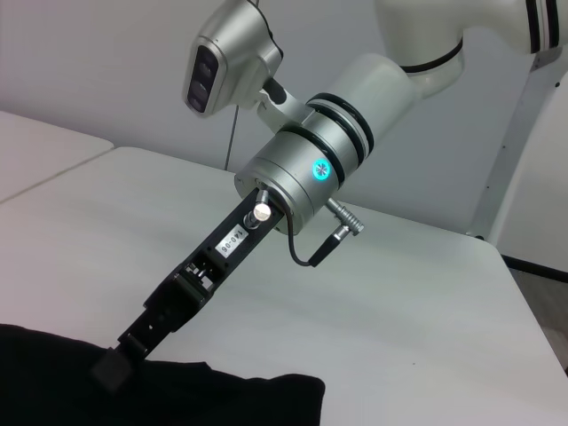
- 3D dist the point at (467, 101) to the point at (461, 185): 12.0 cm
- viewer distance to the point at (461, 185): 79.2 cm
- the point at (530, 60) depth (from camera): 72.6 cm
- which nearer the point at (293, 412) or the point at (467, 101): The point at (293, 412)
- nearer the camera, the point at (423, 244) or the point at (544, 176): The point at (423, 244)
